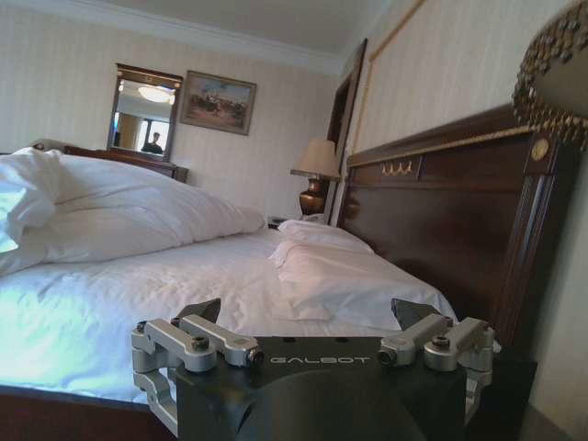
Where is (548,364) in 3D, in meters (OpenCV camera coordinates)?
(0.526, 0.293, 0.730)

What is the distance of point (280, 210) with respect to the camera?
14.400ft

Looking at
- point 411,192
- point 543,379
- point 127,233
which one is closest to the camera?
point 543,379

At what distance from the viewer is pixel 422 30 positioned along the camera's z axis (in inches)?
71.41

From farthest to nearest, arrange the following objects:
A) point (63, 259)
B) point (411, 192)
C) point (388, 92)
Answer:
1. point (388, 92)
2. point (411, 192)
3. point (63, 259)

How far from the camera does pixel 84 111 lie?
4.10 meters

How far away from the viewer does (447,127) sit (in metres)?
1.23

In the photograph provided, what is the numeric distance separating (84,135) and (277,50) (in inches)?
97.13

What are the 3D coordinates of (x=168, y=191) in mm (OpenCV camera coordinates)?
(-458, -112, 1331)

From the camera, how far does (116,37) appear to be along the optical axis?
4.05m

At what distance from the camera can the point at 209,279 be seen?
1018 mm

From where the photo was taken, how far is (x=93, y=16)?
13.142ft

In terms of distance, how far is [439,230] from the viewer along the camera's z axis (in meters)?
1.20

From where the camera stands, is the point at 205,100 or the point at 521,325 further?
the point at 205,100

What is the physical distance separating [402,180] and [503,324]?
0.89 metres

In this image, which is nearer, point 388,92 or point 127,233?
point 127,233

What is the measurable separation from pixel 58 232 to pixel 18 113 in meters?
4.21

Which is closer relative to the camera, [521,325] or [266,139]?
[521,325]

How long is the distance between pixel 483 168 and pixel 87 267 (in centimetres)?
111.0

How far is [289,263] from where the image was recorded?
121.3 cm

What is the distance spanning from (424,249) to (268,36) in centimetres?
359.2

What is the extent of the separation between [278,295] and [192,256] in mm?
456

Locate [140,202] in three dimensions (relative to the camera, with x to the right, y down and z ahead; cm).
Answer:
(-51.7, -6.5, 121.8)
